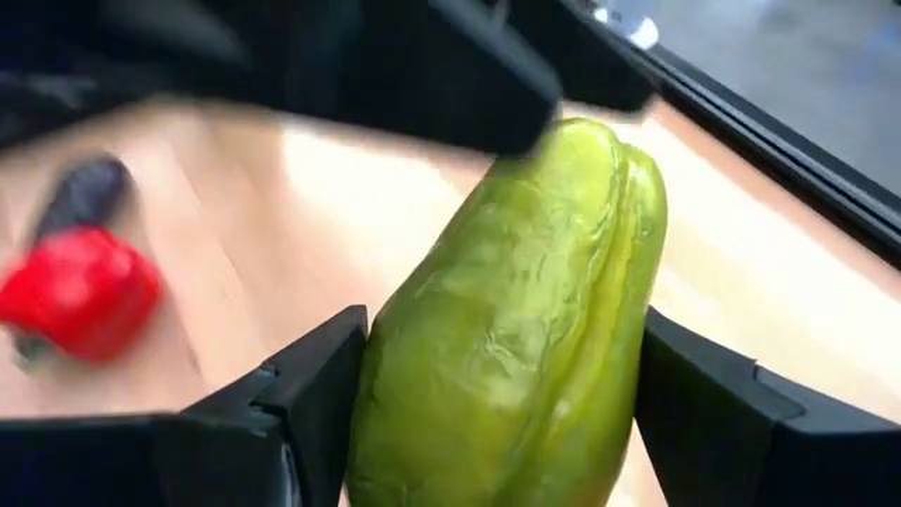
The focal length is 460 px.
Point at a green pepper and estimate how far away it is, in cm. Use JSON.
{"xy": [511, 327], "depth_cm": 8.1}
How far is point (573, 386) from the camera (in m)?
0.083
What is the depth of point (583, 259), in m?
0.088
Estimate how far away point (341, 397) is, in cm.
8.3
